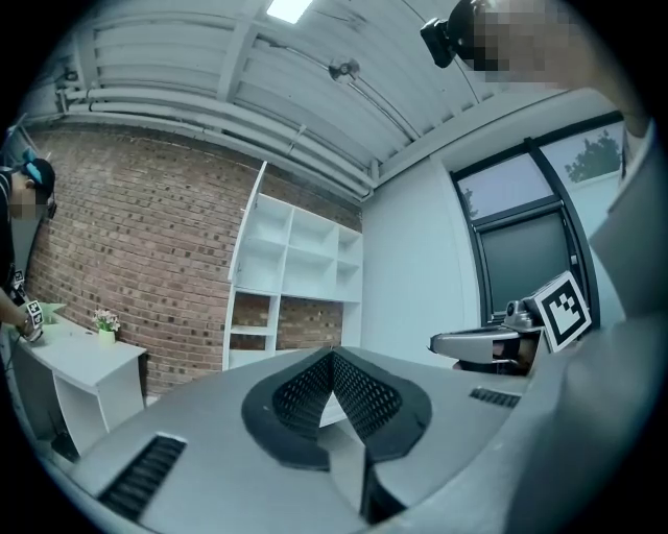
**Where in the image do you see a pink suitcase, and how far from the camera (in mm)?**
not in this picture

**Work out how far the surface at (x=230, y=274) is from the surface at (x=406, y=248). Answer in mm. No need to be exact. Number only.**
1383

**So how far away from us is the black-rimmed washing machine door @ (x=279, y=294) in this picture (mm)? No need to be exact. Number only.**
not visible

